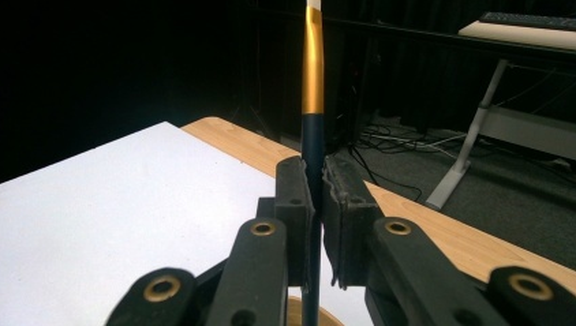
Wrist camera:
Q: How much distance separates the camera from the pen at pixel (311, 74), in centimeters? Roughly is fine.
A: 9 centimeters
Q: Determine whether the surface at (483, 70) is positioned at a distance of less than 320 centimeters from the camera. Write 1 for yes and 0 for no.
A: 1
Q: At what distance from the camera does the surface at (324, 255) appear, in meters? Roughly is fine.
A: 0.30 meters
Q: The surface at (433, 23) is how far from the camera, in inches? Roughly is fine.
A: 65 inches
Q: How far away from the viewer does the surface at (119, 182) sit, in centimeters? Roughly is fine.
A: 39 centimeters
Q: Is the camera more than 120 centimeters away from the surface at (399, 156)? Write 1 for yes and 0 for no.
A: 1
